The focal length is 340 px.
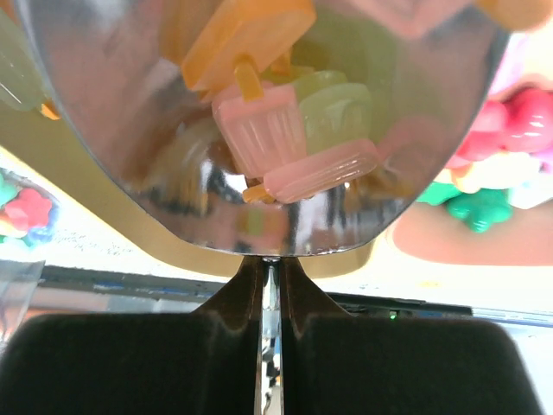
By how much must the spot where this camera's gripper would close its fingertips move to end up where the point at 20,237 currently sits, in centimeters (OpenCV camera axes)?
(-15.6, -0.3, 5.6)

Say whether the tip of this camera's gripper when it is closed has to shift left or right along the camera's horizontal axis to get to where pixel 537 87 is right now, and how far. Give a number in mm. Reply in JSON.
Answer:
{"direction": "right", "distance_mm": 79}

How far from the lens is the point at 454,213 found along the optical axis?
14.2 cm

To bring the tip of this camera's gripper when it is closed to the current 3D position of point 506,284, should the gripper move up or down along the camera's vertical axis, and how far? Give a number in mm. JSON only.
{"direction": "down", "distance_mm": 45}

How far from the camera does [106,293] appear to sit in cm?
46.8

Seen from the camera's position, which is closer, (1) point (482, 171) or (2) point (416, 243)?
(1) point (482, 171)

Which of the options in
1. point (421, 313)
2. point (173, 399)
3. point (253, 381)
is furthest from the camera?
point (421, 313)

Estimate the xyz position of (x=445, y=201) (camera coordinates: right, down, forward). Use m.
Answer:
(0.071, -0.004, 0.142)

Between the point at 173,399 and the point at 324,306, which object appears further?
the point at 324,306

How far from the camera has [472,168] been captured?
0.362 feet

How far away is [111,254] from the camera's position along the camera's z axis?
306mm

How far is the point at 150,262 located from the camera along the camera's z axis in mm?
319

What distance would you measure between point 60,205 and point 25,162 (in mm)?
143

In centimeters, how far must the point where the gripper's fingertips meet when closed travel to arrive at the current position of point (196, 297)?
32.4

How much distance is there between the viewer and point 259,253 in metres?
0.114

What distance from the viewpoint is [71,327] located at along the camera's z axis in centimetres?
3.4

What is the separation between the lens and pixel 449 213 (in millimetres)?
144

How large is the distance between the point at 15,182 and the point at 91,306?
0.498 metres

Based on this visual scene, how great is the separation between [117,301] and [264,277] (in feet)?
1.617

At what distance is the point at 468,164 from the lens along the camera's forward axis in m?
0.109

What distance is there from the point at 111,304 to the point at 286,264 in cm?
54.6

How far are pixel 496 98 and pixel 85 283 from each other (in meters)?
0.459

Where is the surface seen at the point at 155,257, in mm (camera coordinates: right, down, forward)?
(-57, 22, 159)

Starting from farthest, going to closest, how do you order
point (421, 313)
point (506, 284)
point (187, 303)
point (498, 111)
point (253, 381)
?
point (187, 303)
point (421, 313)
point (506, 284)
point (498, 111)
point (253, 381)

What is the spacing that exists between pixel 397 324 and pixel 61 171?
0.349 ft

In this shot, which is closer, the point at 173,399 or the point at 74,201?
the point at 173,399

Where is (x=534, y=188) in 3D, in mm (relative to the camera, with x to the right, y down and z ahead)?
(98, -9, 127)
